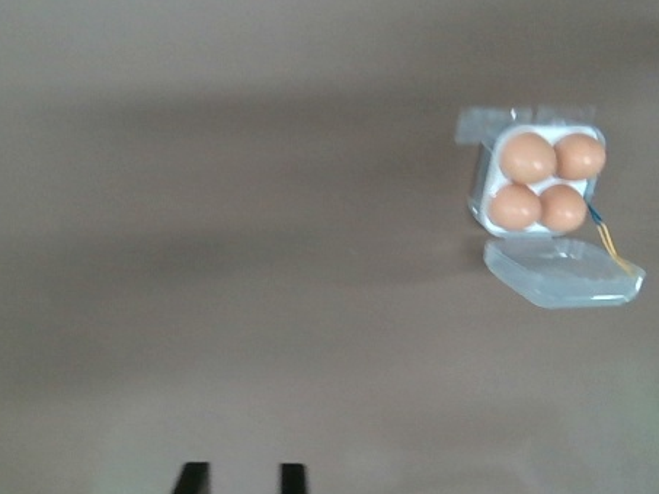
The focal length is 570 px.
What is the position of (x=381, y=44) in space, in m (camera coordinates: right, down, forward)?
(0.040, -0.160, 0.462)

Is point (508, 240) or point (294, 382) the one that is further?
point (294, 382)

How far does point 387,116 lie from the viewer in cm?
49.0

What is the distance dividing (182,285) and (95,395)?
15.2 centimetres

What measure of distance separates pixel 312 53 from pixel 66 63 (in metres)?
0.186

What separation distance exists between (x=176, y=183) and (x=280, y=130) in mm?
97

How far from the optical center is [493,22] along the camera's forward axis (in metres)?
0.478

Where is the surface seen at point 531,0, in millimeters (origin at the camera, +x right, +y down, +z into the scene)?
(160, -196, 478)

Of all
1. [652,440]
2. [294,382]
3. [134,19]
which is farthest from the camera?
[652,440]

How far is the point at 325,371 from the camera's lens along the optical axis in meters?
0.590

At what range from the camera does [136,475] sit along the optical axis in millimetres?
592

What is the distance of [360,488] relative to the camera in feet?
2.239

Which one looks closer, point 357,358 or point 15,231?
point 15,231

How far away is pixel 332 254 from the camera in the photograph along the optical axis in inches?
20.98

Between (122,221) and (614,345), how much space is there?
56.2 cm

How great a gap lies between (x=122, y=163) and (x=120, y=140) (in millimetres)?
19

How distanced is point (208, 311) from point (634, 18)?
0.447m

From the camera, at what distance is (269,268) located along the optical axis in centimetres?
52.3

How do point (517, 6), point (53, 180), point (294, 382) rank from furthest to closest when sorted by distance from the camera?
point (294, 382), point (517, 6), point (53, 180)

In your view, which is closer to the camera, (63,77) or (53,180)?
(63,77)

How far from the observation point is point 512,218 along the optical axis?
50.4 cm

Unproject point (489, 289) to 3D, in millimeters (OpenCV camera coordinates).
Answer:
(163, 45, 595)

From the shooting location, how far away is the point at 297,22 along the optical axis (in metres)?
0.439
